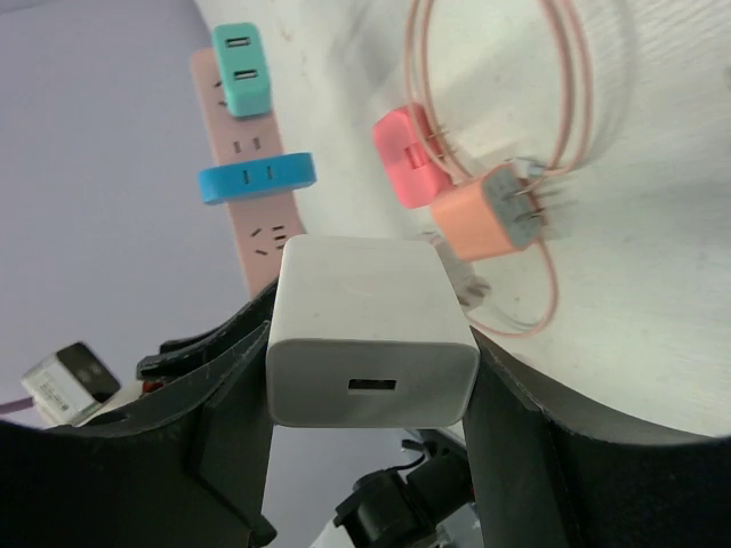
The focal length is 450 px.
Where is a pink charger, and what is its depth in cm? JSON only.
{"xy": [417, 177], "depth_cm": 29.4}
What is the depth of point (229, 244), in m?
0.73
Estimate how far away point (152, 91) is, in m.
0.69
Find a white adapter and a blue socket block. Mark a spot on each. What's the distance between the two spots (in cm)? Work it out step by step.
White adapter: at (374, 347), depth ≈ 10.8 cm
Blue socket block: at (237, 42), depth ≈ 24.2 cm
Offset across the image ≈ 16.3 cm
Depth offset = 24.2 − 10.8 = 13.4 cm
Total distance = √(offset across the image² + depth offset²) = √(16.3² + 13.4²) = 21.1 cm
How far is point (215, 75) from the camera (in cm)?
28.0
